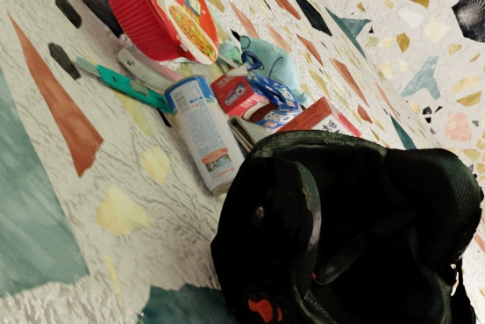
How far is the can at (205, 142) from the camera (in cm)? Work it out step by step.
Opposite edges: (173, 84), (226, 191)
Real size parallel to the image plane ≈ 13.8 cm
Size in the image = √((226 - 173)² + (191 - 84)²) = 119 px
Focal length ≈ 800 px
Depth = focal length × real size / size in the image = 800 × 13.8 / 119 = 92.8 cm
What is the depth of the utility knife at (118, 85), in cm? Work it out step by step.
Opposite edges: (74, 62), (170, 107)
Real size parallel to the image plane ≈ 11.7 cm
Size in the image = √((170 - 74)² + (107 - 62)²) = 106 px
Depth = focal length × real size / size in the image = 800 × 11.7 / 106 = 88.3 cm
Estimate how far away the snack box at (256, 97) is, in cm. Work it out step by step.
Opposite edges: (216, 79), (291, 119)
Real size parallel to the image plane ≈ 13.2 cm
Size in the image = √((291 - 216)² + (119 - 79)²) = 85 px
Depth = focal length × real size / size in the image = 800 × 13.2 / 85 = 124.2 cm
